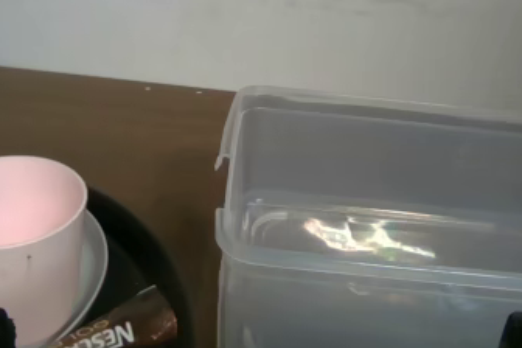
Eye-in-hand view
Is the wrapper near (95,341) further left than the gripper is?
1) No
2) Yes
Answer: 2) Yes
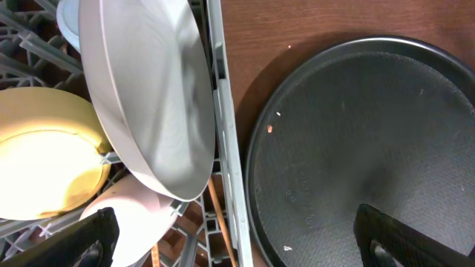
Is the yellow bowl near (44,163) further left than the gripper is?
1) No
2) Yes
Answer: 2) Yes
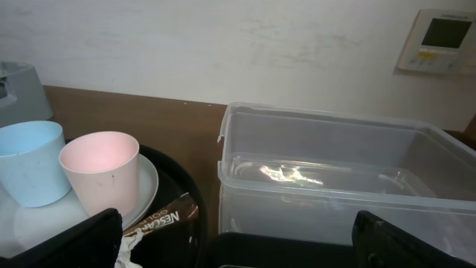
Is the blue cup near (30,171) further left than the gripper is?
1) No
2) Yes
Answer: 2) Yes
